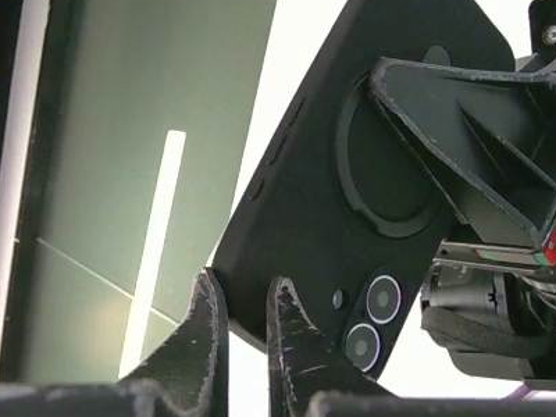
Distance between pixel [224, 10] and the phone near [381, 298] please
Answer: 1.88 m.
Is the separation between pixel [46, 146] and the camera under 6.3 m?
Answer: Yes.
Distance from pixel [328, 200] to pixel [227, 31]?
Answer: 1.85 m.
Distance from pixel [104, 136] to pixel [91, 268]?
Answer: 0.59 m.
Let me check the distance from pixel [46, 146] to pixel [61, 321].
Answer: 0.87 m.
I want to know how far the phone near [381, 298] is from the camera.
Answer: 0.18 m.
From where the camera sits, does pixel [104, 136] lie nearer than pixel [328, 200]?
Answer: No.
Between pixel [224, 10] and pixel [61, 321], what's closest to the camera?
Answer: Pixel [224, 10].
